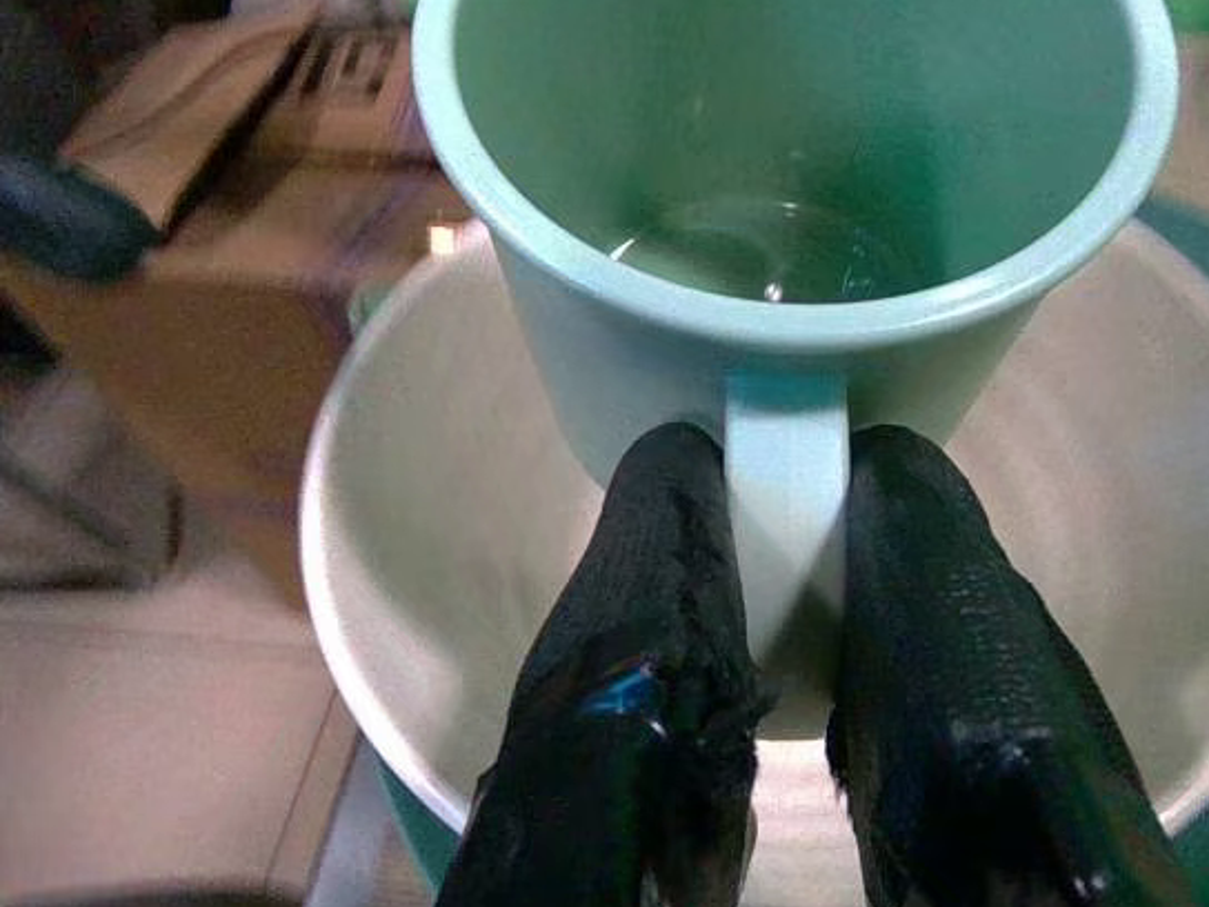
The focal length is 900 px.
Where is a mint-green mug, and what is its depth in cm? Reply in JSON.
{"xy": [783, 132], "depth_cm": 15.8}
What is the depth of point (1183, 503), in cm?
15.2
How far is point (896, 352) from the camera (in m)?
0.08
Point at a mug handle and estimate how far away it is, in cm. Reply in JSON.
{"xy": [787, 421], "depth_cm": 8.3}
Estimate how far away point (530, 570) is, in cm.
18.0
